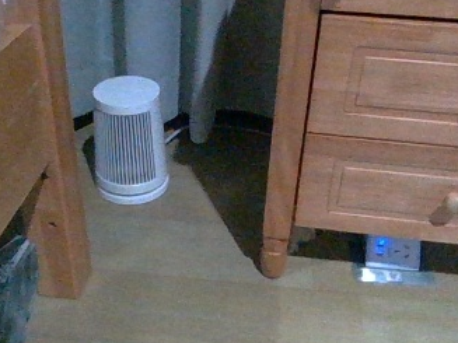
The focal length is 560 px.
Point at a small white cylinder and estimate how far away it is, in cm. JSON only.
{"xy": [132, 172], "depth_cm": 92.5}
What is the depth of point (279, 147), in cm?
66.8
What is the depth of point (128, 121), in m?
0.880
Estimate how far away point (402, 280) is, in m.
0.789
